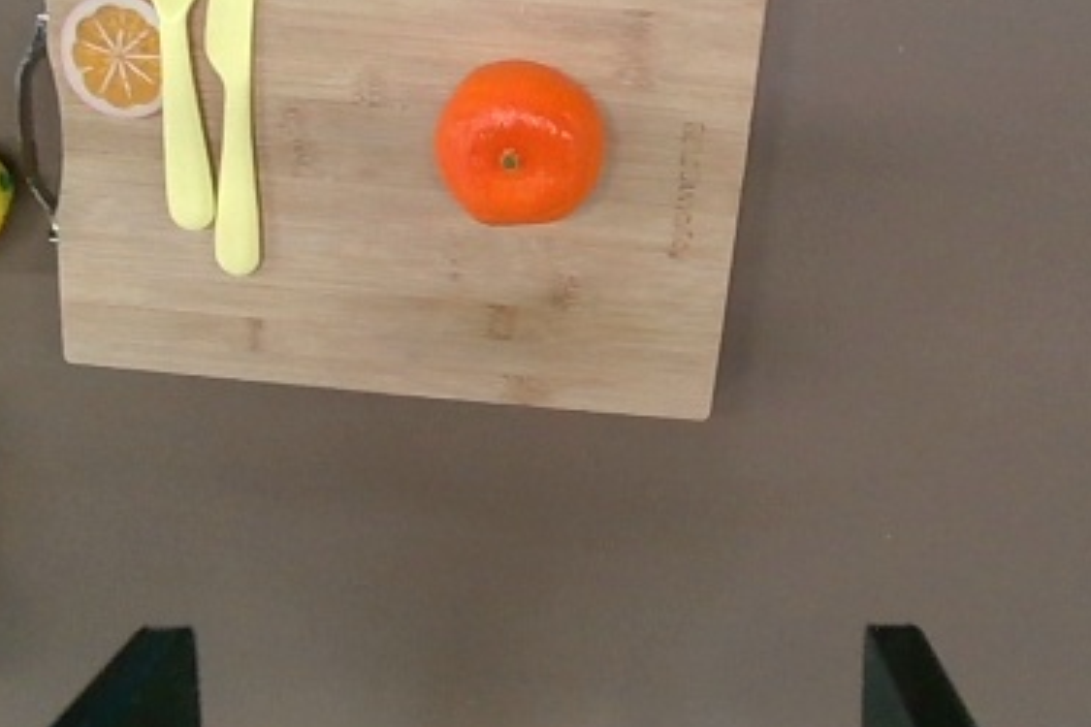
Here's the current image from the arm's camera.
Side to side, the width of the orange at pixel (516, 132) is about 3 in.
